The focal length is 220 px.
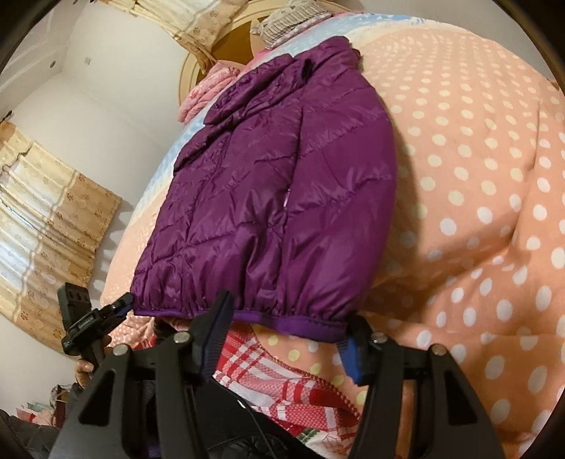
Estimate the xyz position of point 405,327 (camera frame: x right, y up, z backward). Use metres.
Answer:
(0.072, -0.049, -0.097)

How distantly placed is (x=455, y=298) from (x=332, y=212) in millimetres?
90

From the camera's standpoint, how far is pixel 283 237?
12.9 cm

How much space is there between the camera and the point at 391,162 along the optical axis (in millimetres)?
94

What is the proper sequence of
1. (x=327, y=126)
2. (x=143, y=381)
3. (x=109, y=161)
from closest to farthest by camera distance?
(x=143, y=381), (x=327, y=126), (x=109, y=161)

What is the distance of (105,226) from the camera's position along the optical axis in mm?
1451

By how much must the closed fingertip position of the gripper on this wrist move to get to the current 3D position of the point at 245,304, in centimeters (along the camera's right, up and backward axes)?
(-2.0, -0.5, -0.6)

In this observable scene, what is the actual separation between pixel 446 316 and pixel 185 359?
134 millimetres

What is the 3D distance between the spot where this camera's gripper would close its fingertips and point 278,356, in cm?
6.6

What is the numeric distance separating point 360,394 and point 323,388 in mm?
26

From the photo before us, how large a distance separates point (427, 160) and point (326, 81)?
14.8cm

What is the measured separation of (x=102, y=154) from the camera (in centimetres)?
150.3

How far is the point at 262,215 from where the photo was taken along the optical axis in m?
0.144

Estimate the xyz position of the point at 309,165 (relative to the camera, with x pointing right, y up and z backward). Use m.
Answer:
(0.022, 0.049, -0.133)

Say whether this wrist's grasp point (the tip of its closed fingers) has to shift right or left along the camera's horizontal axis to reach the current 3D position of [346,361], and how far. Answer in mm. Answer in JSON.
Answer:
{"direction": "right", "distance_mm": 29}

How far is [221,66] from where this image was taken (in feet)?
4.338

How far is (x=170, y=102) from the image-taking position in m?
1.665

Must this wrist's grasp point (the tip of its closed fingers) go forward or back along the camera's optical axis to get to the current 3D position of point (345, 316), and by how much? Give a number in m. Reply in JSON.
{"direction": "back", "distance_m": 0.041}

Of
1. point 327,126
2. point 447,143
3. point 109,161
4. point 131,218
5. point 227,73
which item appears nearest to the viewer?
point 447,143

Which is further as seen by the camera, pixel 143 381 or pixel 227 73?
pixel 227 73

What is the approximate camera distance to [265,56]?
3.192ft

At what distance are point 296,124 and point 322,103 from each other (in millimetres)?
32

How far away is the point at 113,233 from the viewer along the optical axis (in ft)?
5.088

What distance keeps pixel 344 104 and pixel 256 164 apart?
0.291 feet

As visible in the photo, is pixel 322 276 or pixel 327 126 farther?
pixel 327 126

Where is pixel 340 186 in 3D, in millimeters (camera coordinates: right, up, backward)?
(35, 28, -108)

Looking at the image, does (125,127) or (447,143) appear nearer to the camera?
(447,143)
